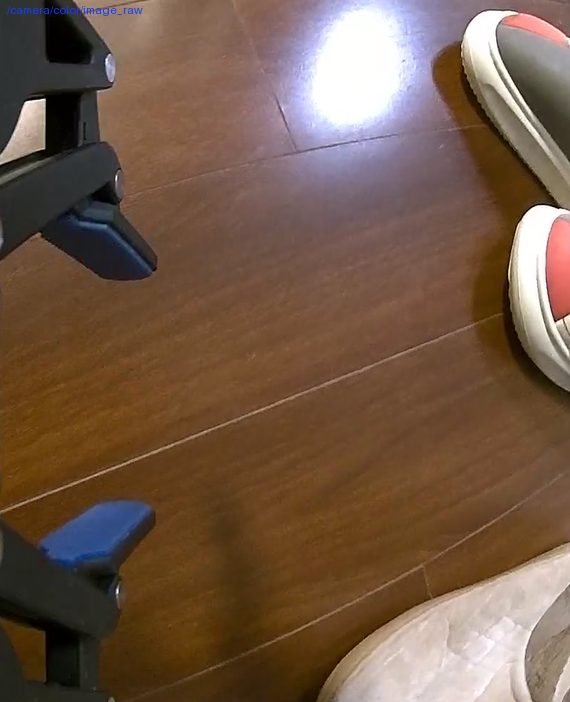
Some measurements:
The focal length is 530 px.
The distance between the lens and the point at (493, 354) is 36.5 cm.
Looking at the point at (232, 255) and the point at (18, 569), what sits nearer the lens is the point at (18, 569).
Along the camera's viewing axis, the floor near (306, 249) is 32.4 cm out.
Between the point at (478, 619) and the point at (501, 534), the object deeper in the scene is the point at (501, 534).
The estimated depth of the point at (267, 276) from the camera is 31.5 cm.
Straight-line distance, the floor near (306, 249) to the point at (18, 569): 28.0 cm.
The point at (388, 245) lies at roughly 34.2 cm from the camera.
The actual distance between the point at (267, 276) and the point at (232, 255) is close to 2.4 cm.
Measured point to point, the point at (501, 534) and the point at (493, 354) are 13.4 cm apart.
